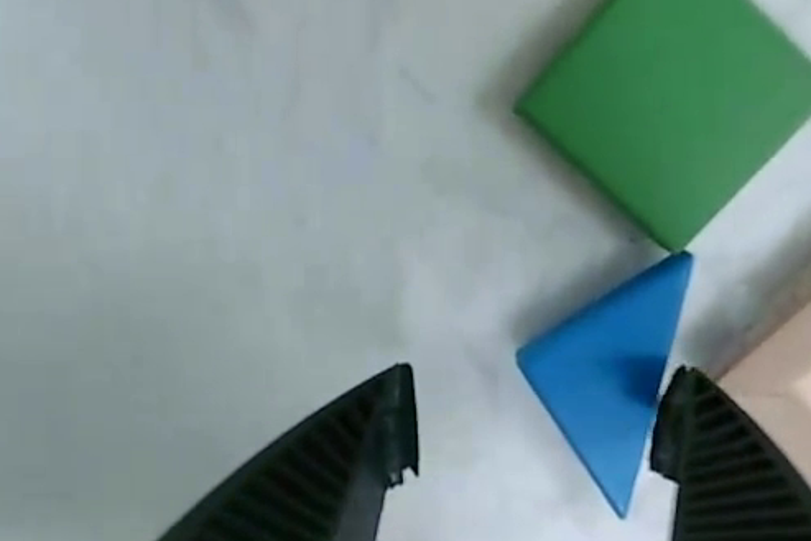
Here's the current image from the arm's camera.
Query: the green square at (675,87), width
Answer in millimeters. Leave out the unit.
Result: 36
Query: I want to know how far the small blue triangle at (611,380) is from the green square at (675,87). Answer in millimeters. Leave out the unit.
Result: 50
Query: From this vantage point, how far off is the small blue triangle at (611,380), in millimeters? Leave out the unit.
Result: 130
